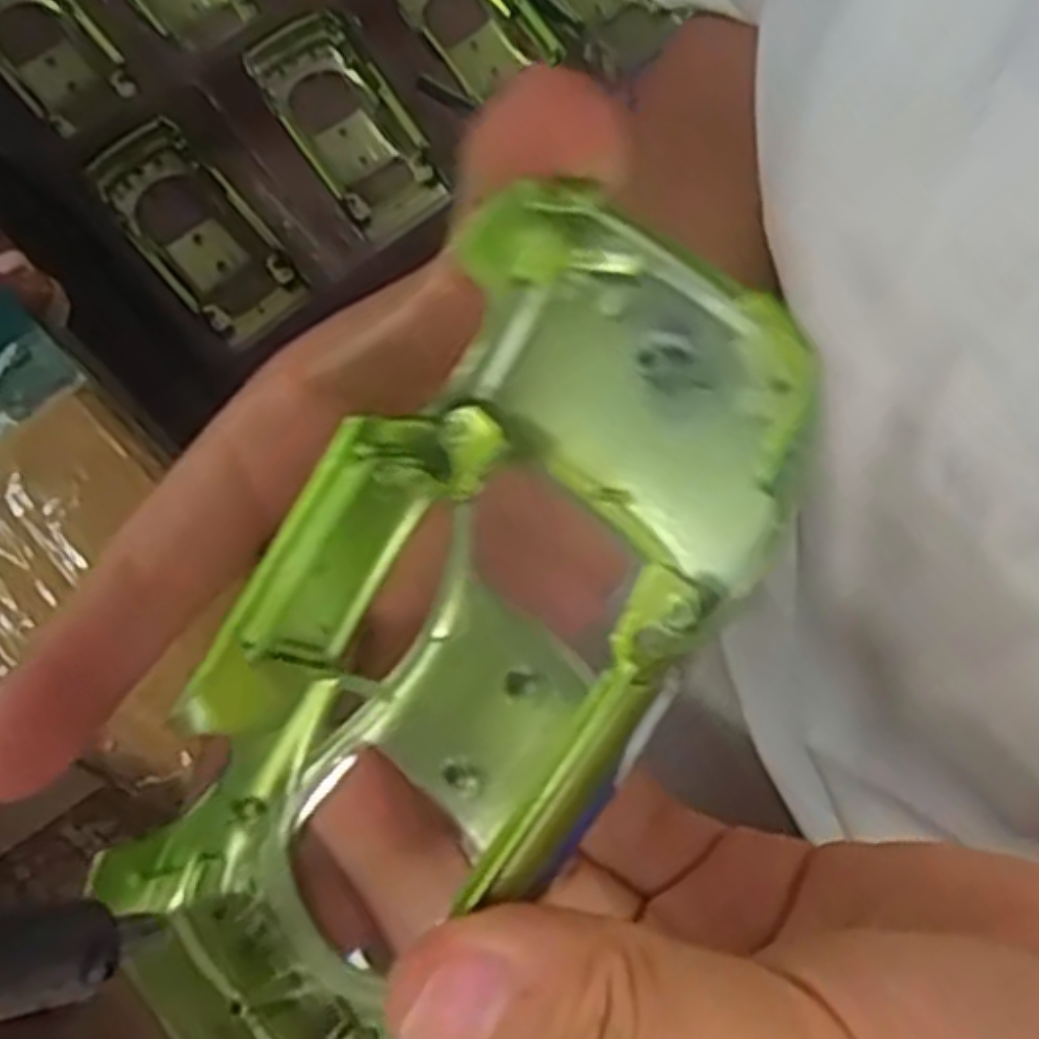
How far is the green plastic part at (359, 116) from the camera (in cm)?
57.5
